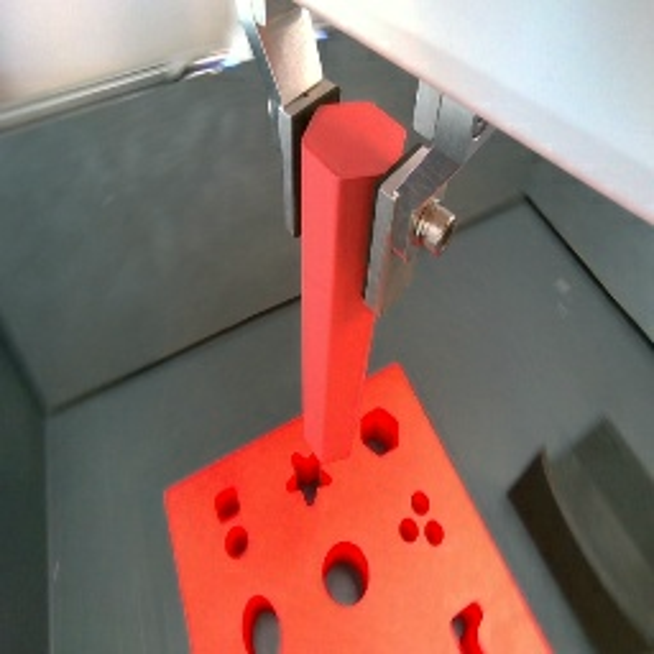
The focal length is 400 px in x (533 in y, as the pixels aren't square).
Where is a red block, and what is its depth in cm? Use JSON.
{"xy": [346, 149], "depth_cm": 12.1}
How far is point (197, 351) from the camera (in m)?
0.457
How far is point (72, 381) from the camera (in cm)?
42.1
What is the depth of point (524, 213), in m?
0.554
